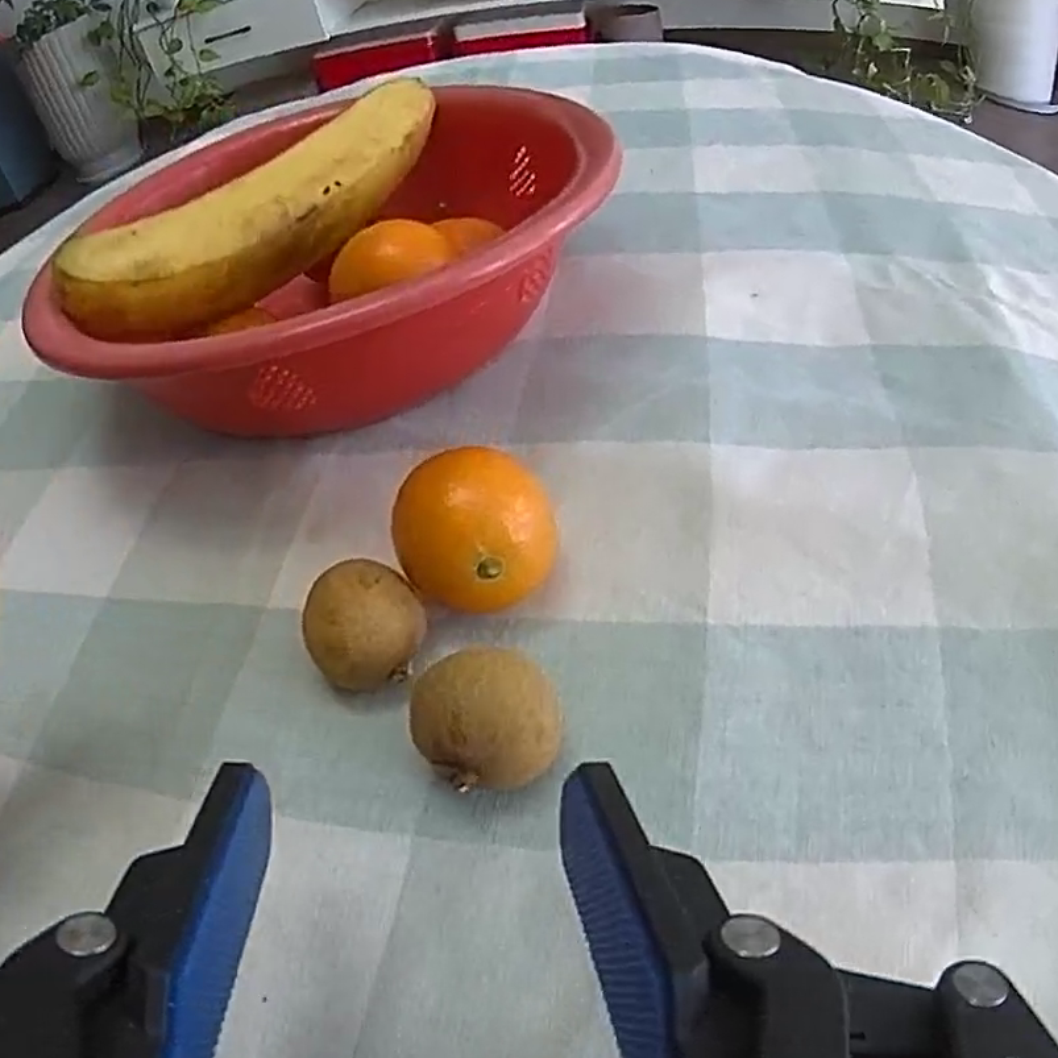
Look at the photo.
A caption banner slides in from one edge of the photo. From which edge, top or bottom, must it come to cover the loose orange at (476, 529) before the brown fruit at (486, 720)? top
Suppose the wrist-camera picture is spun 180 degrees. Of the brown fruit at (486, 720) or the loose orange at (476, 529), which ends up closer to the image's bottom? the loose orange
